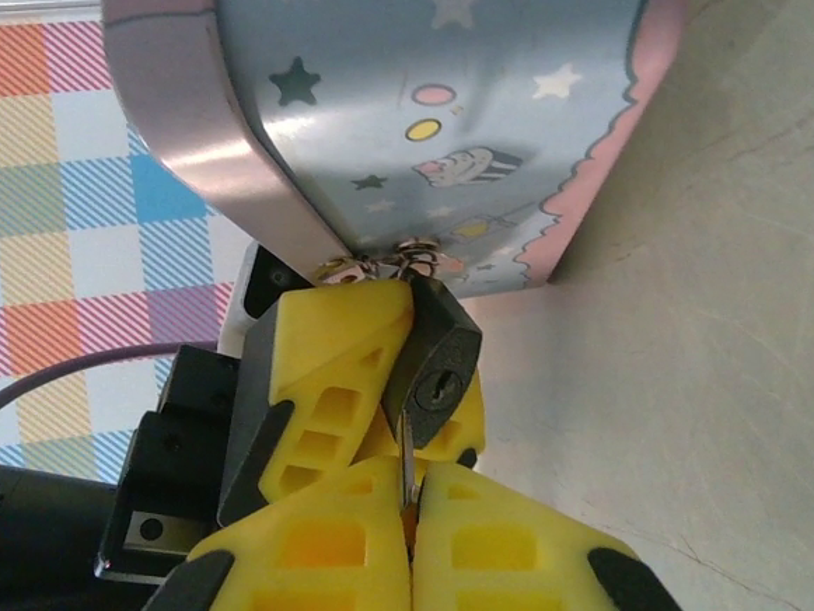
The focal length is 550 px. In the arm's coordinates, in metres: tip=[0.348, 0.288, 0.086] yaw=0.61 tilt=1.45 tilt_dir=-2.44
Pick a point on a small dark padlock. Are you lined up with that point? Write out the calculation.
Small dark padlock: pixel (433, 358)
Spot straight below the gripper: (807, 442)
Error right in the image ≈ -0.029 m
Error up in the image ≈ 0.003 m
Image right, in the arm's axes = (cos(yaw), sin(yaw)) = (cos(0.61), sin(0.61)) = (0.820, 0.573)
Image up, in the arm's axes = (-sin(yaw), cos(yaw)) = (-0.573, 0.820)
Move = error right × image right + error up × image up = -0.029 × (0.820, 0.573) + 0.003 × (-0.573, 0.820) = (-0.025, -0.014) m
Goal = tip + move = (0.348, 0.288) + (-0.025, -0.014) = (0.323, 0.274) m
Length of the move = √((-0.025)² + (-0.014)²) = 0.029 m
Lined up (within 0.02 m)? 0.029 ≥ 0.02, so no
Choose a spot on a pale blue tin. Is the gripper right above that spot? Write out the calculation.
Pale blue tin: pixel (422, 98)
Spot straight below the gripper: (807, 442)
Error right in the image ≈ -0.016 m
Error up in the image ≈ 0.060 m
Image right, in the arm's axes = (cos(yaw), sin(yaw)) = (cos(0.61), sin(0.61)) = (0.820, 0.573)
Image up, in the arm's axes = (-sin(yaw), cos(yaw)) = (-0.573, 0.820)
Move = error right × image right + error up × image up = -0.016 × (0.820, 0.573) + 0.060 × (-0.573, 0.820) = (-0.047, 0.040) m
Goal = tip + move = (0.348, 0.288) + (-0.047, 0.040) = (0.301, 0.328) m
Length of the move = √((-0.047)² + 0.040²) = 0.062 m
Lined up (within 0.02 m)? 0.062 ≥ 0.02, so no
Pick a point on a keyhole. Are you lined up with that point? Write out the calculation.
Keyhole: pixel (440, 390)
Spot straight below the gripper: (807, 442)
Error right in the image ≈ -0.029 m
Error up in the image ≈ -0.005 m, ignoring height (the point only appears above the landing spot because of the viewpoint)
Image right, in the arm's axes = (cos(yaw), sin(yaw)) = (cos(0.61), sin(0.61)) = (0.820, 0.573)
Image up, in the arm's axes = (-sin(yaw), cos(yaw)) = (-0.573, 0.820)
Move = error right × image right + error up × image up = -0.029 × (0.820, 0.573) + (-0.005) × (-0.573, 0.820) = (-0.021, -0.021) m
Goal = tip + move = (0.348, 0.288) + (-0.021, -0.021) = (0.327, 0.267) m
Length of the move = √((-0.021)² + (-0.021)²) = 0.030 m
Lined up (within 0.02 m)? 0.030 ≥ 0.02, so no
